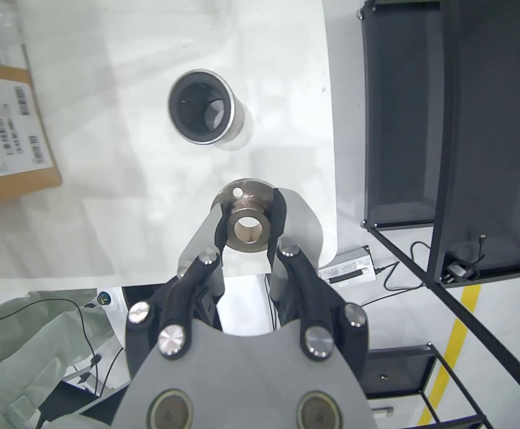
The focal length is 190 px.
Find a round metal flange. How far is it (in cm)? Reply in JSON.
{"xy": [246, 197], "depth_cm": 12.7}
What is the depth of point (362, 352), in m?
0.061
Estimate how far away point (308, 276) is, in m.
0.079
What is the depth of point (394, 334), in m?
0.981
